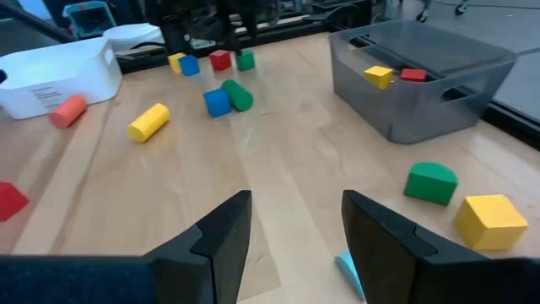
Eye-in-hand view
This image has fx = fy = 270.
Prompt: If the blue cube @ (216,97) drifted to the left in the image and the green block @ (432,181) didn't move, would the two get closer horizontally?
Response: no

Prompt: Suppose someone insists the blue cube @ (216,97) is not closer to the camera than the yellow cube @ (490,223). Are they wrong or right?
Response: right

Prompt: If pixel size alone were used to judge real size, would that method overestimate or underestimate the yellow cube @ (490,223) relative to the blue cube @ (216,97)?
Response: overestimate

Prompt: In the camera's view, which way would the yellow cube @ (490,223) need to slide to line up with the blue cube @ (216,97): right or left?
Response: left

